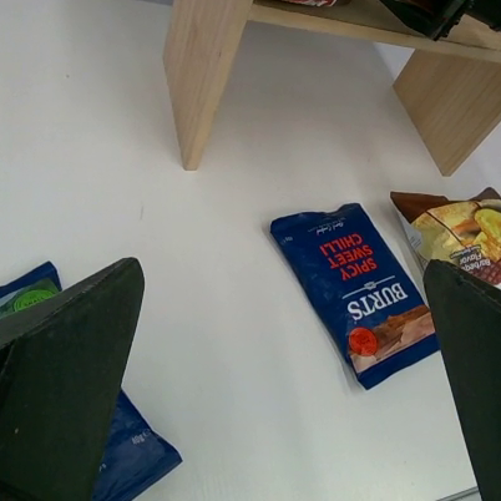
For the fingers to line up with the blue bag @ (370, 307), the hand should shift 8 centimetres right.
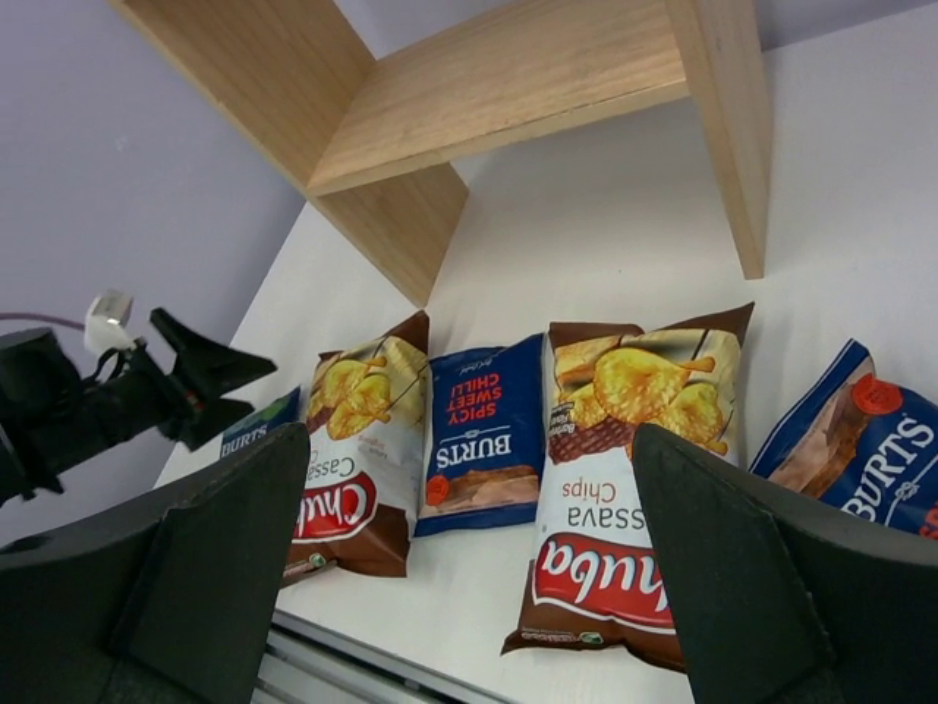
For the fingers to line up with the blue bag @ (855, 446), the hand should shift 25 centimetres right.
